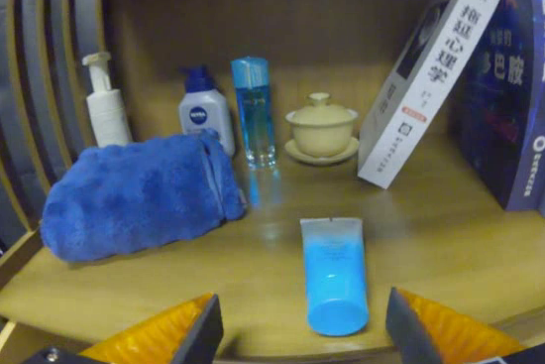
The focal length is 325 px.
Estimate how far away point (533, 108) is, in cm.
21.2
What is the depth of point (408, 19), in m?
0.390
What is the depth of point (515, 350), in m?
0.078
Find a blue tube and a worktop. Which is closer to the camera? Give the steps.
Blue tube: pixel (334, 274), depth ≈ 17.1 cm
Worktop: pixel (456, 253), depth ≈ 22.8 cm
Comparison: 17.1 < 22.8
Closer to the camera: blue tube
